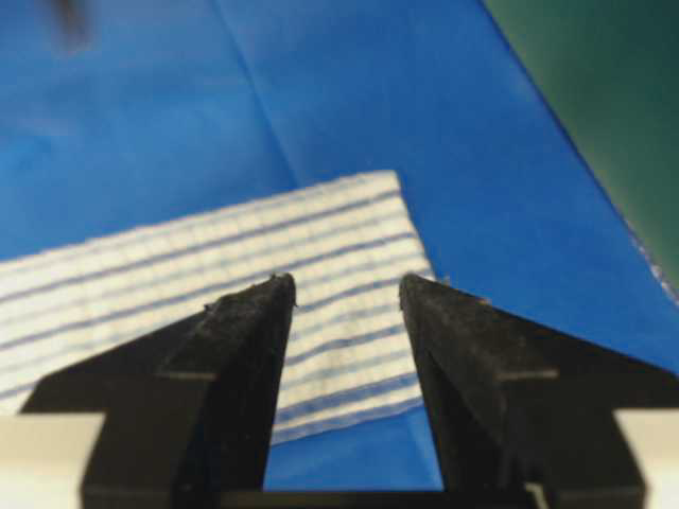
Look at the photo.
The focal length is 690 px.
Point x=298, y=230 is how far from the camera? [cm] 40.7 centimeters
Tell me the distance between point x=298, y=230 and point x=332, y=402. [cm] 10.7 centimeters
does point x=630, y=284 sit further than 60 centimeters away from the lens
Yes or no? No
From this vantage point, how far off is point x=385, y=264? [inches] 15.6 inches
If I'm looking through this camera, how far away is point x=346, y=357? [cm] 36.7 centimeters
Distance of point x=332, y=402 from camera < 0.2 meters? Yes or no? No
